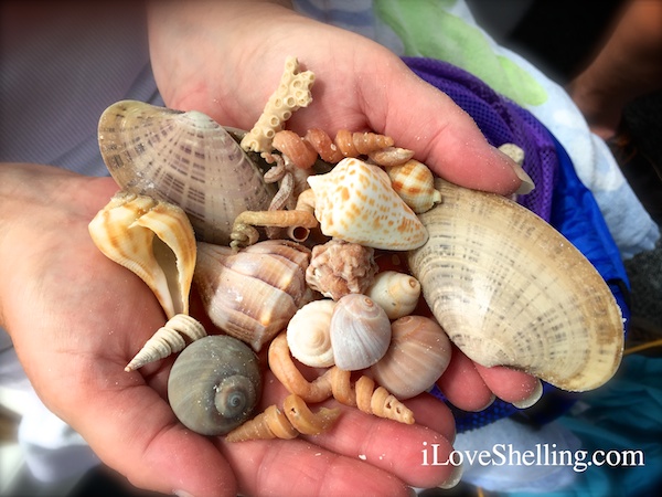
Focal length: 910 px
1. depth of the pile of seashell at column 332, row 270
26.2 centimetres
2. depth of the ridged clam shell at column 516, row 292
25.9 centimetres
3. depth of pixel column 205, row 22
34.0 centimetres
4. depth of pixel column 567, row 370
25.8 centimetres
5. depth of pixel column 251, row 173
28.3 centimetres
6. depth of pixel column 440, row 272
26.8 centimetres
